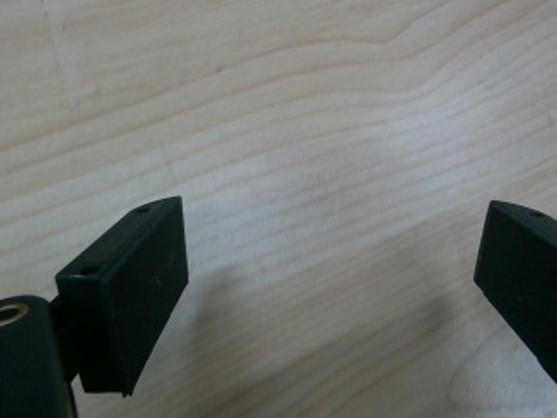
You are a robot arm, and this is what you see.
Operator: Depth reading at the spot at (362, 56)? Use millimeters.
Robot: Roughly 145 millimeters
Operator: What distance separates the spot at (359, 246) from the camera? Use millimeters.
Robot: Roughly 116 millimeters
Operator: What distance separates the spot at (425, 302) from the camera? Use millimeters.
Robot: Roughly 108 millimeters
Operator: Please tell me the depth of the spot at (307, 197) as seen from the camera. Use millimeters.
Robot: Roughly 124 millimeters
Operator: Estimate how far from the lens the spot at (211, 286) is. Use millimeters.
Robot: Roughly 115 millimeters
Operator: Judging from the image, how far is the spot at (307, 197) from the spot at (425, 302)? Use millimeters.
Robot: Roughly 48 millimeters
